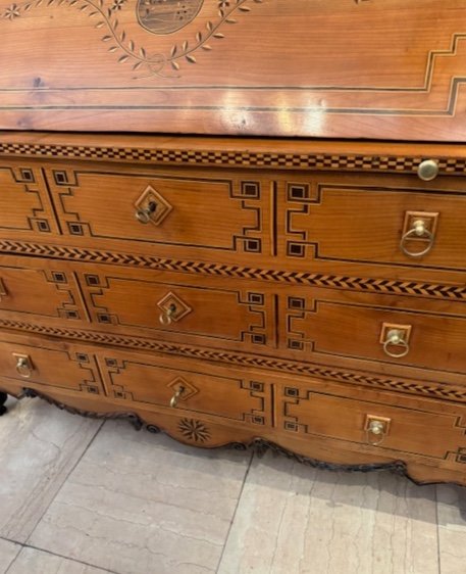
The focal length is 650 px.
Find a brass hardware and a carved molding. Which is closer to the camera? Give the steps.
Brass hardware: at (418, 234), depth ≈ 89.1 cm
Carved molding: at (257, 445), depth ≈ 127.5 cm
Depths: 89.1 < 127.5
Closer to the camera: brass hardware
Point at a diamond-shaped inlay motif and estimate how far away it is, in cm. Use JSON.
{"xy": [153, 205], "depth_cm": 99.0}
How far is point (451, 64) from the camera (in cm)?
87.2
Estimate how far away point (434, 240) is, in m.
0.90
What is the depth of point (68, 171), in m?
1.01
